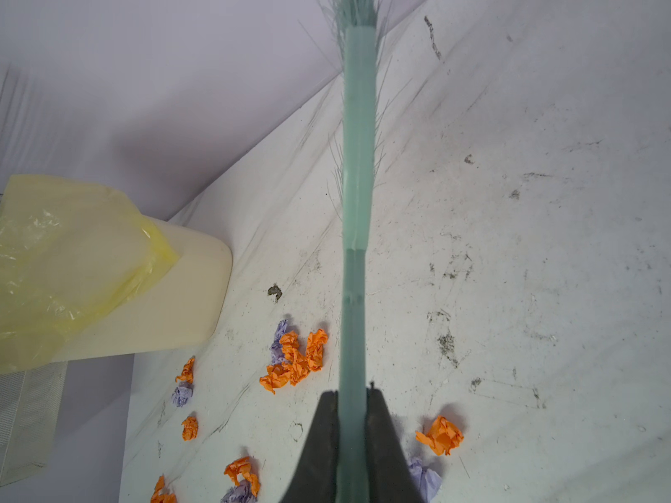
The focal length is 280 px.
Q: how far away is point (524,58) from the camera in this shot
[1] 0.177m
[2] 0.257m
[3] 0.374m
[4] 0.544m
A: 2
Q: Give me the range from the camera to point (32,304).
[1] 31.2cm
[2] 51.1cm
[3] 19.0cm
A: 1
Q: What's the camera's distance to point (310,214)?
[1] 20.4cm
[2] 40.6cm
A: 2
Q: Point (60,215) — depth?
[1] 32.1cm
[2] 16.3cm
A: 1
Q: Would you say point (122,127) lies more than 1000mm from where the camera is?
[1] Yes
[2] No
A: 2
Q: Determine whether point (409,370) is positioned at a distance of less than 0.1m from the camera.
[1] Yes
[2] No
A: 2
